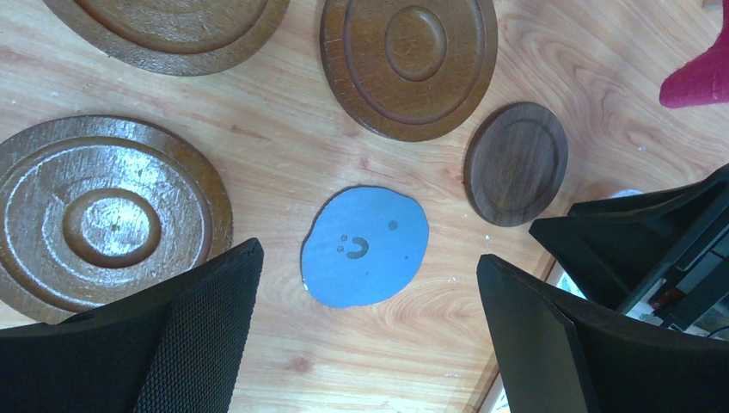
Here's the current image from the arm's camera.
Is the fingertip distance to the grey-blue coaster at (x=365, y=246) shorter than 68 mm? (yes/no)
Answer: No
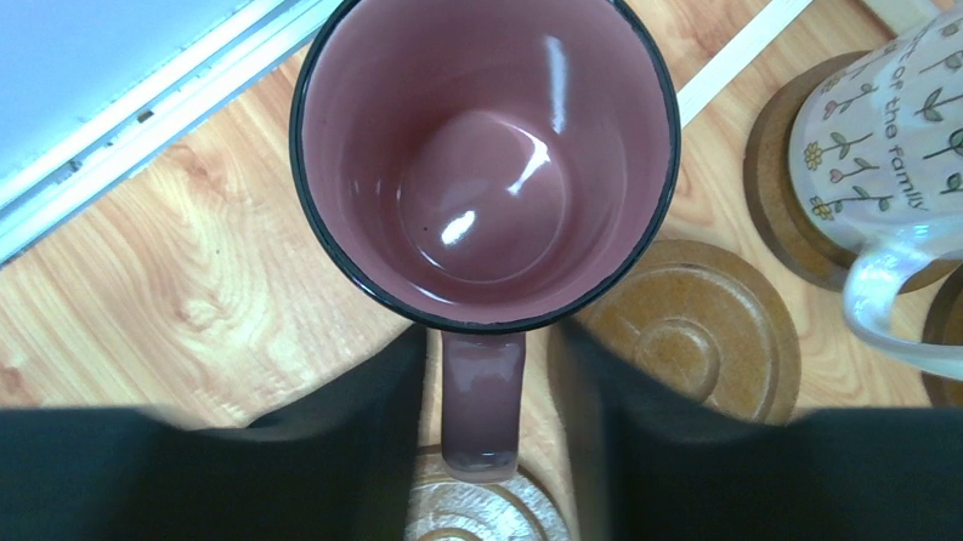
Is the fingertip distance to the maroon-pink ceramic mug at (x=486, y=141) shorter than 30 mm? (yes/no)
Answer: No
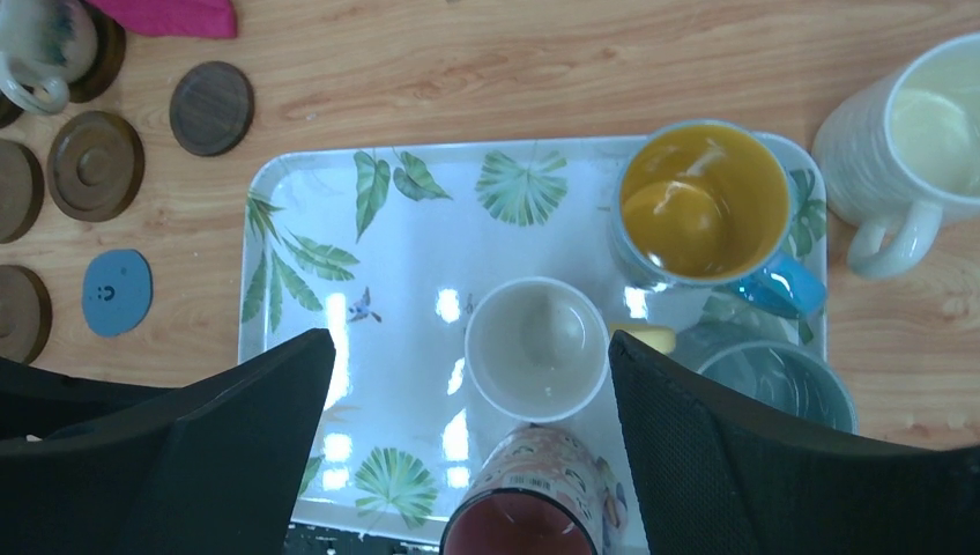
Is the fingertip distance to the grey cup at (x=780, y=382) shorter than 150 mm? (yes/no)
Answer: No
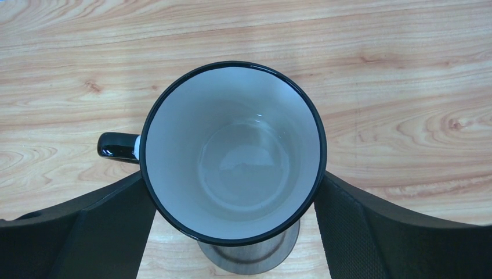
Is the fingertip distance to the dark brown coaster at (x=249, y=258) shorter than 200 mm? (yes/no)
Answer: Yes
